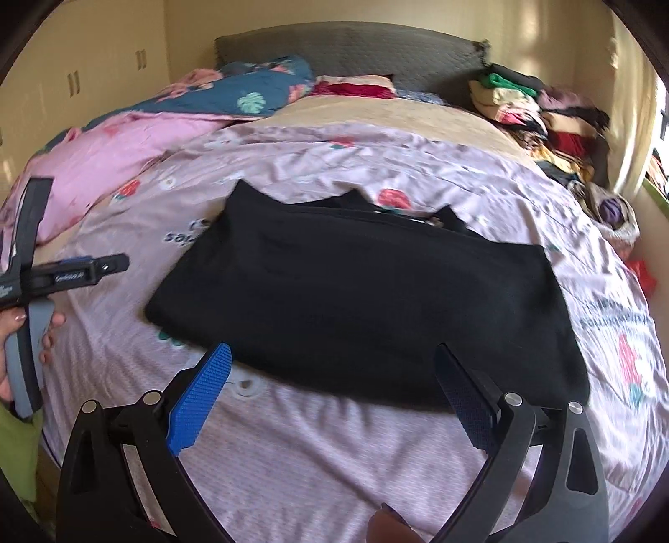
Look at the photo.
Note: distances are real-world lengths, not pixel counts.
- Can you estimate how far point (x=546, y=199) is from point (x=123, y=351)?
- Approximately 78.6 centimeters.
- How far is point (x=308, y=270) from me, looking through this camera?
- I'd estimate 23.5 centimeters.
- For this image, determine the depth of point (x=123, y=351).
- Looks like 18.3 centimeters.
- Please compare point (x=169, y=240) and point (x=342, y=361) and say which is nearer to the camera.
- Closer: point (x=342, y=361)
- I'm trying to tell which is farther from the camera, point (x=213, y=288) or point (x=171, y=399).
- Probably point (x=213, y=288).
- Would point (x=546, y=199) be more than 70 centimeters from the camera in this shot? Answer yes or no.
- no
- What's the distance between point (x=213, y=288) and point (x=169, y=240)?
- approx 15.3 centimeters
